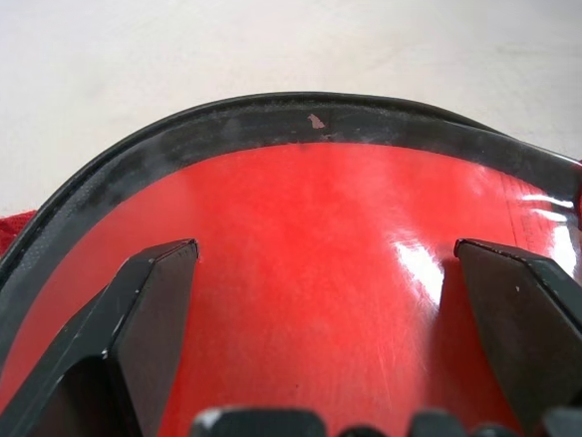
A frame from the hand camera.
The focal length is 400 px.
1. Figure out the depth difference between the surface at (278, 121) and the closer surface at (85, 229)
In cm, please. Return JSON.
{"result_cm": 2.4}
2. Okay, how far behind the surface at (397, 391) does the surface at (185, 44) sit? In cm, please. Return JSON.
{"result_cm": 12.0}
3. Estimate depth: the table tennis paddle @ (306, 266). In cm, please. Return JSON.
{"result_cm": 10.8}
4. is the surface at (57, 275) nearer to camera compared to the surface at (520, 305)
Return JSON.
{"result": false}
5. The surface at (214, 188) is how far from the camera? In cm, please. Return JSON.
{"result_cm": 12.8}
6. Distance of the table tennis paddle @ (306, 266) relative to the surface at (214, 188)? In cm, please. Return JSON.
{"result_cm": 4.2}
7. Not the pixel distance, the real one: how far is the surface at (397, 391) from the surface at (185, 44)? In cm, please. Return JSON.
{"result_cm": 19.7}
